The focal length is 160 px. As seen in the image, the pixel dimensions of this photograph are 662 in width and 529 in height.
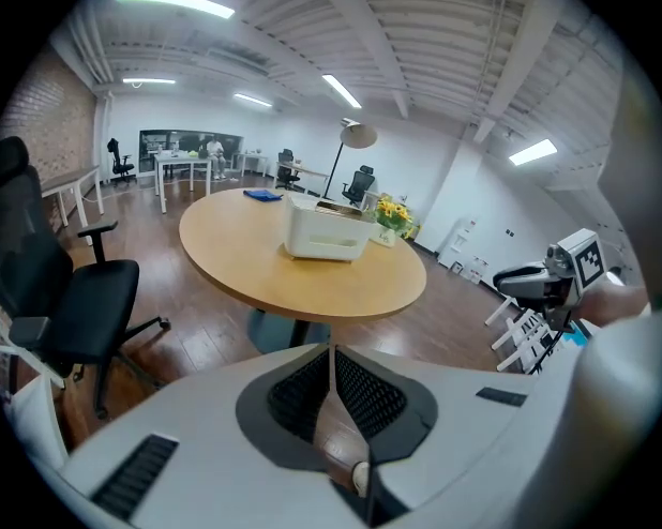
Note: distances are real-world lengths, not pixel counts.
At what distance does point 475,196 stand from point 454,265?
153.1cm

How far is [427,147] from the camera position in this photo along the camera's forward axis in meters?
2.720

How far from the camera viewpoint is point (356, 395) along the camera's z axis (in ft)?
0.250

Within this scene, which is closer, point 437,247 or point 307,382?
point 307,382

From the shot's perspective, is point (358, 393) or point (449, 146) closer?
point (358, 393)

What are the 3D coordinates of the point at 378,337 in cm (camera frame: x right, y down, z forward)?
(34.4, 53.7, 109.8)

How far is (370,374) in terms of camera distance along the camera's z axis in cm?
6.7

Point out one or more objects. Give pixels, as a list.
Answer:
- box [329, 229]

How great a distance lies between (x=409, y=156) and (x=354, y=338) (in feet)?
12.540

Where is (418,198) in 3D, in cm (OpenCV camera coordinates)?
(193.5, -145.5, 315.8)

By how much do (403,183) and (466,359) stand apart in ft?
11.281

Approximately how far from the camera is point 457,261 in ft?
9.611

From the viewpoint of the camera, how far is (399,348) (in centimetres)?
106.0

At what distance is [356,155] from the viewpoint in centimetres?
343.4

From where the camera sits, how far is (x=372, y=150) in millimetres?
3253

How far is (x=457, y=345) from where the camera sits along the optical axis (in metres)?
1.210

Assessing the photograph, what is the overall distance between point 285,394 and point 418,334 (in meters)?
1.488
